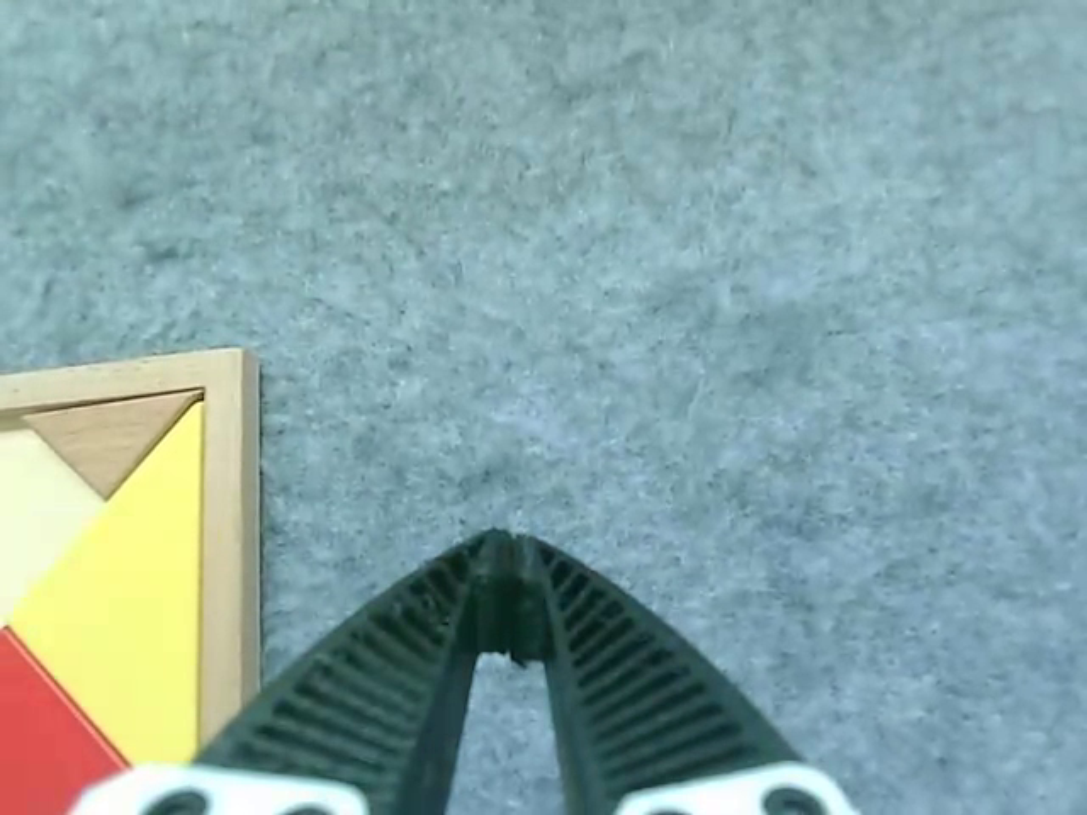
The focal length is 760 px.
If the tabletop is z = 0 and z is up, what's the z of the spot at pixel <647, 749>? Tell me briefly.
Its height is 0.087 m.
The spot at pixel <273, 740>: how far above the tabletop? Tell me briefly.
Its height is 0.094 m.
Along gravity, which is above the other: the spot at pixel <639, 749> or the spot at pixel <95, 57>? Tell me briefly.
It's the spot at pixel <639, 749>.
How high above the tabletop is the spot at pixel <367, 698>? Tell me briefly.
Its height is 0.087 m.
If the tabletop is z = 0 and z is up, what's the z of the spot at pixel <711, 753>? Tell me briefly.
Its height is 0.087 m.
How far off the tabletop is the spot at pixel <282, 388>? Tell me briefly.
It's 0.000 m up.
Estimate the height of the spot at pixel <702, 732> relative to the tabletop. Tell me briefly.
Its height is 0.085 m.
